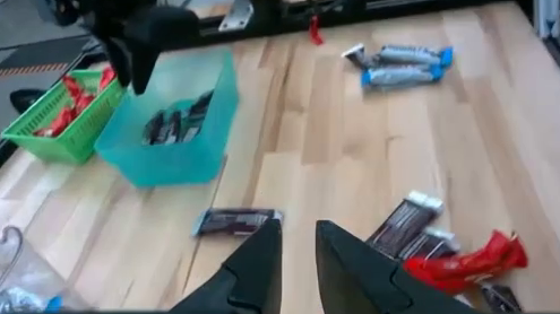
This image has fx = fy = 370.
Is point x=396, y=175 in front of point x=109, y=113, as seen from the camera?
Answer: Yep.
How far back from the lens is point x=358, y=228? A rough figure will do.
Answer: 32 centimeters.
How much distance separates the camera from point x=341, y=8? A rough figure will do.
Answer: 58 centimeters.
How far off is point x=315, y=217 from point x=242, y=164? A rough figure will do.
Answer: 11 centimeters.
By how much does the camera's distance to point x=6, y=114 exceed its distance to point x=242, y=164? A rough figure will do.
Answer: 218 centimeters.
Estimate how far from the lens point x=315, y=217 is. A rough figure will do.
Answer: 34 centimeters.
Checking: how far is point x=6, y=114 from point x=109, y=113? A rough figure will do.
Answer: 274 centimeters.
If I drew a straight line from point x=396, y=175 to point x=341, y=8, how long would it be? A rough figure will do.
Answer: 34 centimeters.
